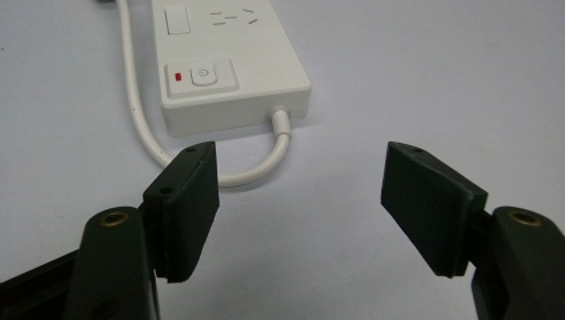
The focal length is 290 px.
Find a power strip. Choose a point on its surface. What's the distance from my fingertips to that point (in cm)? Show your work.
Where the fingertips would meet: pixel (308, 165), depth ≈ 11.2 cm
Power strip: pixel (232, 75), depth ≈ 16.5 cm
Forward = object depth - fingertip depth = 16.5 - 11.2 = 5.3 cm
Right of the fingertips ≈ -3.8 cm
Down from the fingertips ≈ -5.0 cm
Distance = sqrt(forward^2 + right^2 + down^2) = sqrt(5.3^2 + (-3.8)^2 + (-5.0)^2) = 8.2 cm
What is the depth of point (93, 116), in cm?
17.1
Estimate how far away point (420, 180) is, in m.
0.087
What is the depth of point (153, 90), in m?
0.187
